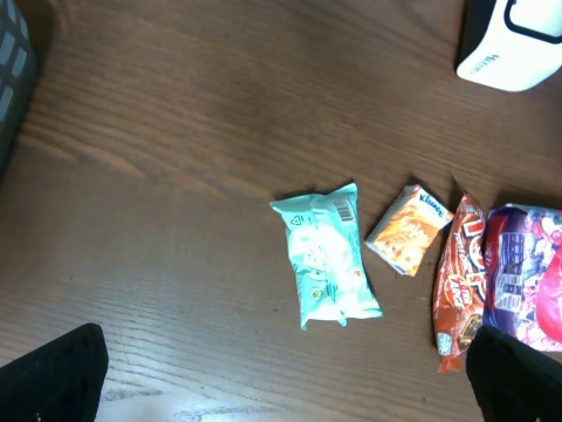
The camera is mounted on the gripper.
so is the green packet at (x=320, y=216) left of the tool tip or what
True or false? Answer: false
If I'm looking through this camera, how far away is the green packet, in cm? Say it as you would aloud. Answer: thirty-four centimetres
